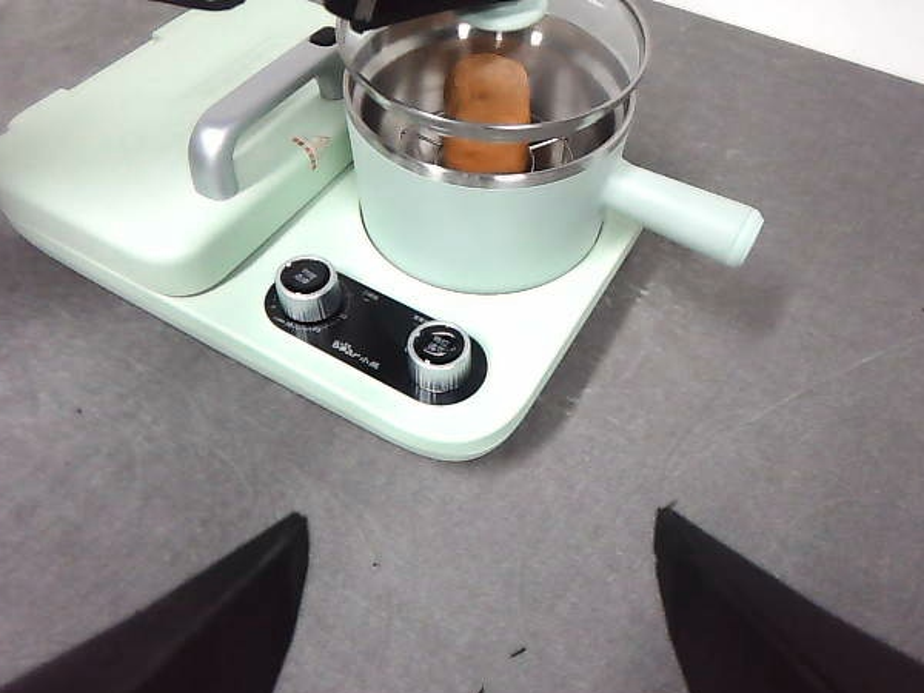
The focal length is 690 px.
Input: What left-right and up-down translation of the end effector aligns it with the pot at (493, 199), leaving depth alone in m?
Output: Move the gripper 0.006 meters right and 0.025 meters up.
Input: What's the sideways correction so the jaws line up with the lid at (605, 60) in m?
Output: Just about 0.070 meters right.
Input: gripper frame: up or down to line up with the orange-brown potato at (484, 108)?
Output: In gripper coordinates, the vertical direction toward the orange-brown potato at (484, 108) is up.
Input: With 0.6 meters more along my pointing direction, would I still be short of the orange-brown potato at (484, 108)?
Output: No.
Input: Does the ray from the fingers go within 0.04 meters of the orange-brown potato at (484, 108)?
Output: No.
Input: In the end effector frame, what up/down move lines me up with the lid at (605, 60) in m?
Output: The lid at (605, 60) is 0.091 meters up.
